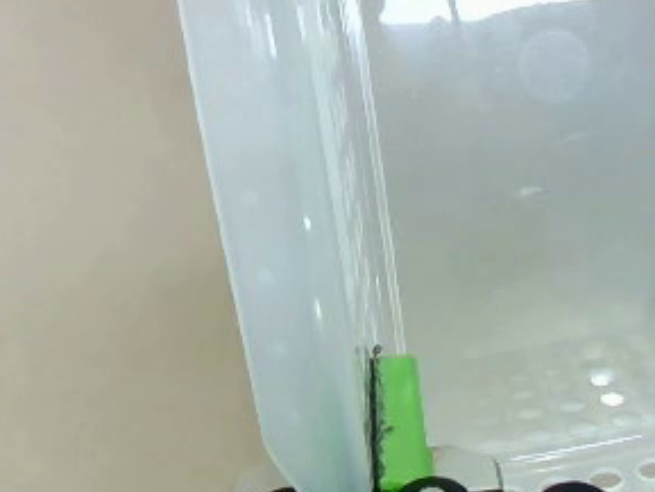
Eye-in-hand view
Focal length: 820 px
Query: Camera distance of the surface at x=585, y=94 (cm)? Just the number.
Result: 19.7
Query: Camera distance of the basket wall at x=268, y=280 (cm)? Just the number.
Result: 10.0
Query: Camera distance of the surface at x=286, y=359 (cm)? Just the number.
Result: 10.1
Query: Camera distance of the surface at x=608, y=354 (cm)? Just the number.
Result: 22.7
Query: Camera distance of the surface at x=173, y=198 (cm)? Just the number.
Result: 22.8
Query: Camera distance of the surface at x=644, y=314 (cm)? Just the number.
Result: 22.3
